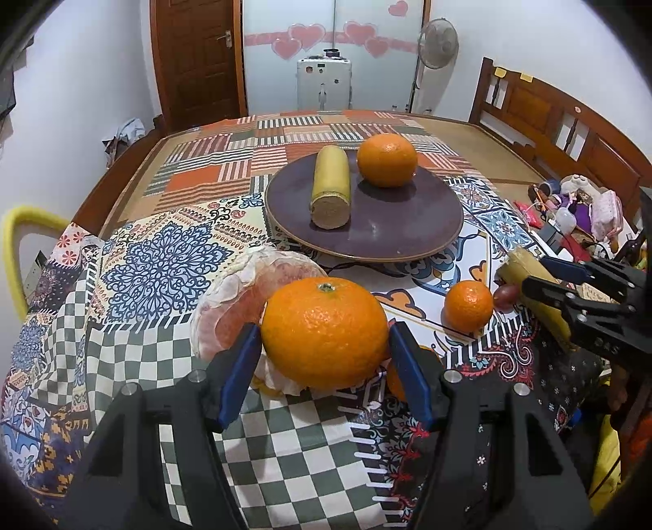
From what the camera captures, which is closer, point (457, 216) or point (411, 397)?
point (411, 397)

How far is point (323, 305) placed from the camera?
0.11 metres

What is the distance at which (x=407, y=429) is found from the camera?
11.6cm

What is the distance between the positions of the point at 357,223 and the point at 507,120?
1.54 metres

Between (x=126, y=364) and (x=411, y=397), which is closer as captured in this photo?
(x=411, y=397)

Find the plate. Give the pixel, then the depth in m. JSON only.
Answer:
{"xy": [408, 240], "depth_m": 0.207}

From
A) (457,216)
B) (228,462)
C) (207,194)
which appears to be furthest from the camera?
(207,194)

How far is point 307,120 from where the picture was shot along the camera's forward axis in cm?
99.1

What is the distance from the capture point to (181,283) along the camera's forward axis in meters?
0.19

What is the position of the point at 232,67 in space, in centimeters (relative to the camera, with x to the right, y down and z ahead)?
(-90.5, -187.7, 174.6)

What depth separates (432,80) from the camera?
4.845 ft

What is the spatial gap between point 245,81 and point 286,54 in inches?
15.06

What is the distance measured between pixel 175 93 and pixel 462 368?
2.90 meters

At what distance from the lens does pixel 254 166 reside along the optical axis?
0.69m

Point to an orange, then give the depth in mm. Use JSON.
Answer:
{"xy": [323, 330], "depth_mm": 100}

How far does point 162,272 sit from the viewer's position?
0.20 metres

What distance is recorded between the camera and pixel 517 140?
1.01m

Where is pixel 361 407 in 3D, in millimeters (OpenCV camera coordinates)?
(20, 84, 128)

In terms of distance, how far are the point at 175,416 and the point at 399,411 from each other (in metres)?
0.12
